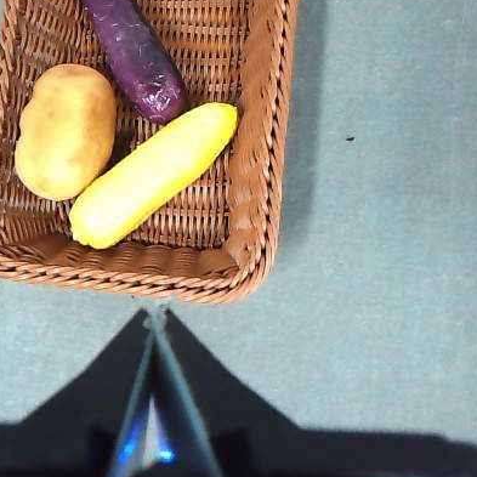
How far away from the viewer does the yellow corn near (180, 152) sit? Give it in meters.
around 0.347 m
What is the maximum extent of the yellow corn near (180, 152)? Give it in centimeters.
around 13.4 cm
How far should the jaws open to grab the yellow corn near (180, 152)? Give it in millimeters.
around 37 mm
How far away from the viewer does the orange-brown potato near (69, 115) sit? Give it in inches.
around 13.4 in
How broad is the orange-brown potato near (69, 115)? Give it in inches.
around 2.3 in
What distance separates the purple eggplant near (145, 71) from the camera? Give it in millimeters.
around 354 mm
